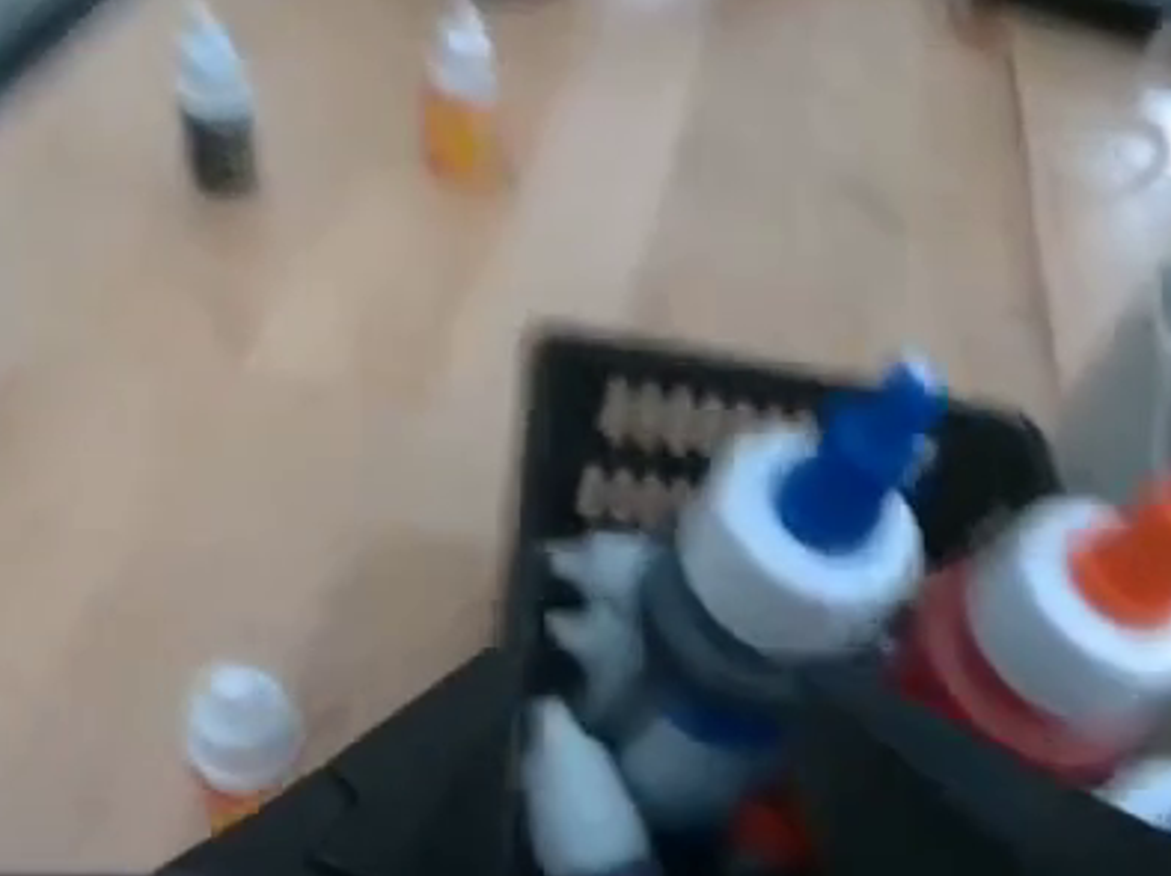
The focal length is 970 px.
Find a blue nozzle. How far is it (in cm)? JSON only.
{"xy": [833, 491], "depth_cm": 11.8}
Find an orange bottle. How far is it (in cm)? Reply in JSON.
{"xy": [462, 75], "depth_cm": 28.1}
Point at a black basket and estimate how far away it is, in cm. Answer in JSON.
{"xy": [634, 399], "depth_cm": 20.0}
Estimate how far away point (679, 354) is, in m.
0.197
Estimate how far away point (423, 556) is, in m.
0.221
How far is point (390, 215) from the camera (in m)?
0.287
